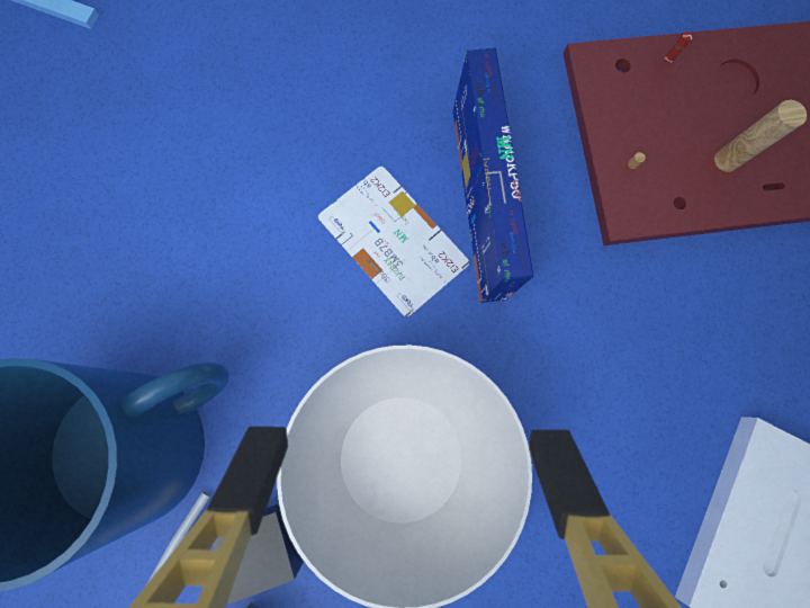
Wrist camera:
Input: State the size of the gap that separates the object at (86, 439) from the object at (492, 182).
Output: approximately 5.7 inches
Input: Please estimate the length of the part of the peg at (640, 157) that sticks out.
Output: approximately 0.4 inches
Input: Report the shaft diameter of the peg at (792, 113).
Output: approximately 0.6 inches
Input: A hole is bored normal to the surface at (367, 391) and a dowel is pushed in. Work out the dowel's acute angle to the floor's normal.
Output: approximately 57°
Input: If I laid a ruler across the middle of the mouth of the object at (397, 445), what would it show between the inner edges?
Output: approximately 4.5 inches
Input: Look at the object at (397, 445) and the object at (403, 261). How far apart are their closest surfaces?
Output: approximately 1.6 inches
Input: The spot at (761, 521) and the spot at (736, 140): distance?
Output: approximately 8.7 inches
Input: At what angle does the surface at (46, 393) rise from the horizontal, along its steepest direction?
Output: approximately 90°
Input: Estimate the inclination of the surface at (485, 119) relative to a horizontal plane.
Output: approximately 1°
